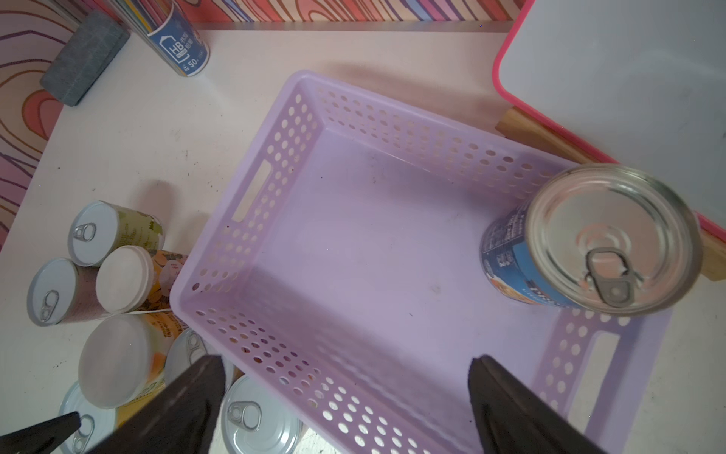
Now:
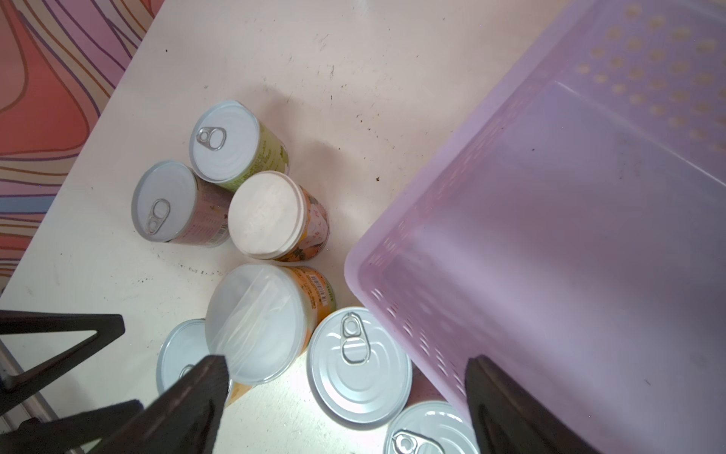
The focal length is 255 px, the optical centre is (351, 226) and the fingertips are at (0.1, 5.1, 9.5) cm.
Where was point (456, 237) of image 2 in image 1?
[284, 252]
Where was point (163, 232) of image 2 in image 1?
[54, 317]
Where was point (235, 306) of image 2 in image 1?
[99, 353]
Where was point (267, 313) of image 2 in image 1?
[122, 350]
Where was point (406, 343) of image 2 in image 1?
[217, 343]
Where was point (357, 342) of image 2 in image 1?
[199, 351]
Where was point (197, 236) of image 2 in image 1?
[88, 311]
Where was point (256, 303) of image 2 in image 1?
[114, 345]
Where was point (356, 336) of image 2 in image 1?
[198, 347]
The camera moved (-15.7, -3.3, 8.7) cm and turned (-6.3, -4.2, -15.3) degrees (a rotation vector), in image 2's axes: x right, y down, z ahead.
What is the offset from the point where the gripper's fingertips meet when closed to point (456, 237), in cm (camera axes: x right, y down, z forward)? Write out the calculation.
Same point in image 1: (284, 252)
Lens distortion: small
Corrected for the turn = (284, 252) rotated by (6.3, 4.2, 15.3) degrees = (303, 208)
Shift in x = 303 - 456 = -153 px
Pixels from centre = 303 - 351 = -48 px
Depth = (focal length * move right - pixels from centre * move ahead) / shift = (255 * (-15.7) - (-48) * 8.7) / (-153) = (-4003.5 - (-417.6)) / (-153) = -3585.9 / (-153) = 23.4 cm
Right of the camera ≈ 9.8 cm
Down from the camera ≈ 0.9 cm
Offset = (right, down, depth) - fingertips = (9.8, 0.9, 23.4) - (0.1, 5.1, 9.5) = (9.7, -4.2, 13.9) cm
Is that point where the fingertips would close? no
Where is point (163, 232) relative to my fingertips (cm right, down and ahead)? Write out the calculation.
Same point in image 1: (54, 317)
Lens distortion: small
Corrected for the turn = (54, 317) rotated by (6.3, 4.2, 15.3) degrees = (90, 210)
Shift in x = 90 - 163 = -73 px
Pixels from centre = 90 - 351 = -261 px
Depth = (focal length * move right - pixels from centre * move ahead) / shift = (255 * (-15.7) - (-261) * 8.7) / (-73) = (-4003.5 - (-2270.7)) / (-73) = -1732.8 / (-73) = 23.7 cm
Right of the camera = (x - centre x) * depth / focal length = (163 - 351) * 23.7 / 255 = -17.5 cm
Down from the camera = (y - centre y) * depth / focal length = (232 - 226) * 23.7 / 255 = 0.6 cm
Offset = (right, down, depth) - fingertips = (-17.5, 0.6, 23.7) - (0.1, 5.1, 9.5) = (-17.6, -4.5, 14.2) cm
Is that point where the fingertips would close? no
